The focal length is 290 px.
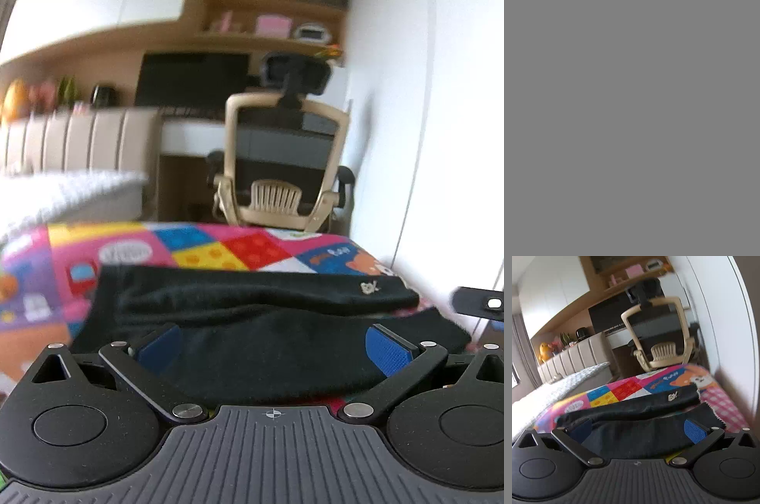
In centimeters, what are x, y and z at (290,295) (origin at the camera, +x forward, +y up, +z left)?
(34.4, -5.2, -4.5)

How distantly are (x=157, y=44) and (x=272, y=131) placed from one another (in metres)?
1.183

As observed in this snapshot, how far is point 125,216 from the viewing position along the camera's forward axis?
115.4cm

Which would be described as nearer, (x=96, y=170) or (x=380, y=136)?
(x=380, y=136)

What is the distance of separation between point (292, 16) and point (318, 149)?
48.75 inches

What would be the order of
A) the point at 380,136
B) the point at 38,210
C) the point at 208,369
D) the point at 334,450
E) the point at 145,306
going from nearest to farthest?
the point at 334,450 → the point at 208,369 → the point at 145,306 → the point at 38,210 → the point at 380,136

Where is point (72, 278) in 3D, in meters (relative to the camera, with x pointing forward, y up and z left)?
(0.343, -0.034, 0.244)

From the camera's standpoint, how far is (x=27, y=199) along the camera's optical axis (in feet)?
2.582

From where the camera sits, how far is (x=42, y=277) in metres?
0.326

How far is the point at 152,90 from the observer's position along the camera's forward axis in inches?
59.94

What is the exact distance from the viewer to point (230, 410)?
61 millimetres

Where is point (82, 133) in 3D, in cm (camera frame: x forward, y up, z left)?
(124.7, 61.4, 89.1)

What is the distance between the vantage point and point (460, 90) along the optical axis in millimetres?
420

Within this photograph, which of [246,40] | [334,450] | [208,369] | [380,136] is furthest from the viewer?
[246,40]

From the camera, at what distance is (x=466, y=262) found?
423 mm

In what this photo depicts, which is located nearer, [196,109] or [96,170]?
[96,170]

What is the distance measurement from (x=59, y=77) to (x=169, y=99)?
1.074 m

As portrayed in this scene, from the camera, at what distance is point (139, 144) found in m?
1.262

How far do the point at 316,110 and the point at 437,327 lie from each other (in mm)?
841

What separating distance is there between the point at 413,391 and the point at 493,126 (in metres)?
0.527

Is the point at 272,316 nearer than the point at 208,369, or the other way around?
the point at 208,369

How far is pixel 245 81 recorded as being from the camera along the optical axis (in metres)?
1.518

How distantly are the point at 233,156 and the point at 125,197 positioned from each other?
476 mm
